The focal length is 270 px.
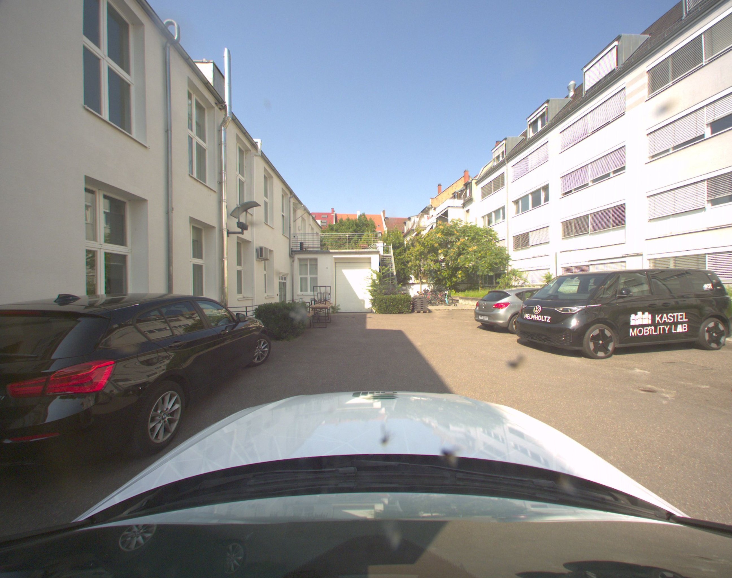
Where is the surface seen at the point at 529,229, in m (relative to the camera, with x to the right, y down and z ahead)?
(12.71, -4.60, 21.96)

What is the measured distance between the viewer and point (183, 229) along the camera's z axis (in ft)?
24.5

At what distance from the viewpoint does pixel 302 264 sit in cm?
1852

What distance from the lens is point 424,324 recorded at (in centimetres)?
1137

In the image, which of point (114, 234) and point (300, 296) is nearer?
point (114, 234)

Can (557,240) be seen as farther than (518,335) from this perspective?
Yes

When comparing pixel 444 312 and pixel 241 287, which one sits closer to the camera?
pixel 241 287

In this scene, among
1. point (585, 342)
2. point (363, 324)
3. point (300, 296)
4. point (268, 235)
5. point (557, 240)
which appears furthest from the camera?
point (557, 240)

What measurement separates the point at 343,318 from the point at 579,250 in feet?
51.2

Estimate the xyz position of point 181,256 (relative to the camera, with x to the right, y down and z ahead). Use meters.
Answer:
(-5.10, -0.82, 7.36)

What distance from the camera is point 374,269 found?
706 inches

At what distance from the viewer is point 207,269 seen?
904 cm

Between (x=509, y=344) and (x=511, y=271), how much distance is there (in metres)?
16.4

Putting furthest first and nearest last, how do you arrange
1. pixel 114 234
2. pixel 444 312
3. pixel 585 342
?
1. pixel 444 312
2. pixel 114 234
3. pixel 585 342

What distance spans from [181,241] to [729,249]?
1947 cm

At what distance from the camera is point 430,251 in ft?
87.4

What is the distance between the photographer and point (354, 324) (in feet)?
37.2

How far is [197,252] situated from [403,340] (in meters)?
7.28

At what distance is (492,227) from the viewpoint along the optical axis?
23967 millimetres

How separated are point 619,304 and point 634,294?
0.74 metres

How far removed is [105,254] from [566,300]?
9826mm

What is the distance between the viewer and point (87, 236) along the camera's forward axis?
16.0 feet

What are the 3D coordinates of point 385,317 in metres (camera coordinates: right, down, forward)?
(0.73, 1.52, 14.11)
